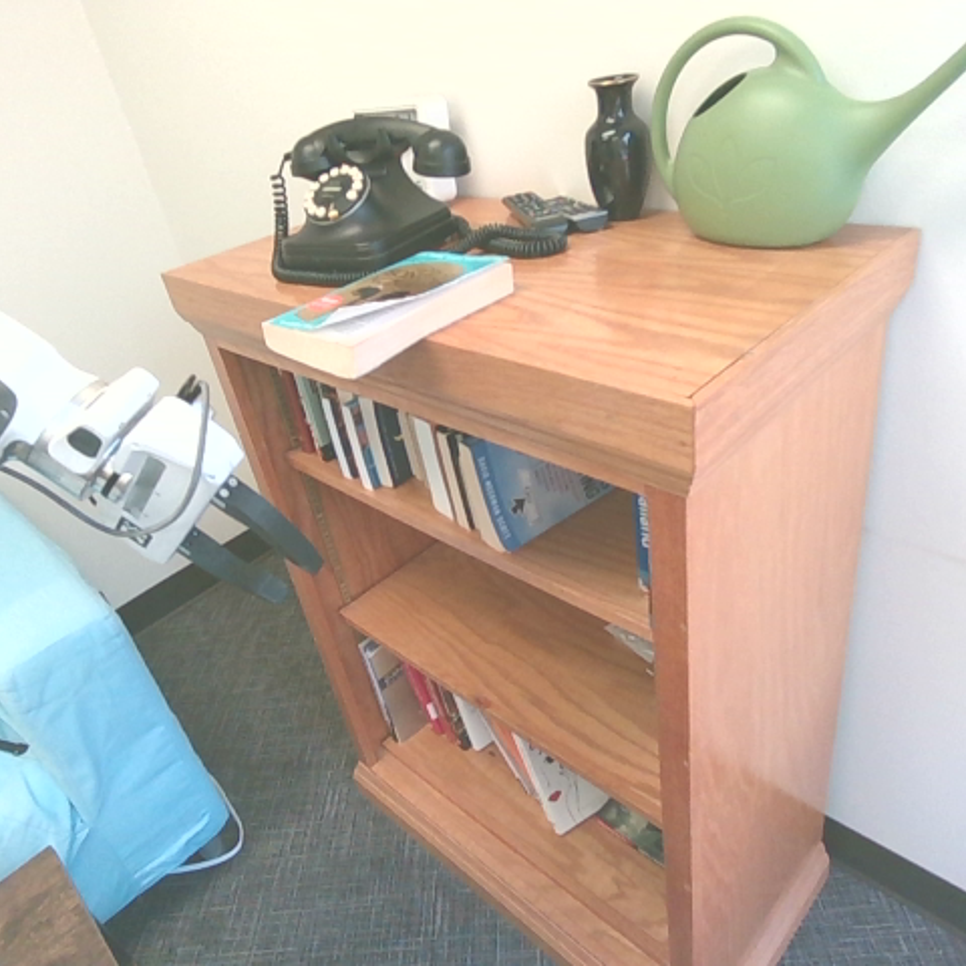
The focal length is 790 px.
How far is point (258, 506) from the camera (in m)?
0.62
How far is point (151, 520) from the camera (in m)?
0.65
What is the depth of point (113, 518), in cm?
67.7
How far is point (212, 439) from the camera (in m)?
0.57
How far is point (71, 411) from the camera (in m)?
0.59
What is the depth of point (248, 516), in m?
0.61
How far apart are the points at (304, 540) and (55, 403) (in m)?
0.21
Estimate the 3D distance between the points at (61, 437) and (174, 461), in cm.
9.0
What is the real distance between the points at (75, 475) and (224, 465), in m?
0.12
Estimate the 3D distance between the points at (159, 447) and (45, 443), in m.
0.10
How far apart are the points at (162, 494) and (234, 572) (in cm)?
10.6
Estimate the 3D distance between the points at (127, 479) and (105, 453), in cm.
5.0
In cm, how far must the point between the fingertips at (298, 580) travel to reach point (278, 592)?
4.0
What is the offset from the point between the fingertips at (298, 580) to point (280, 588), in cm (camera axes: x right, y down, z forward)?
-2.4, 1.1, 3.1
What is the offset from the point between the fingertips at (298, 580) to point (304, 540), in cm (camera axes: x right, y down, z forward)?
1.4, -3.7, -3.8
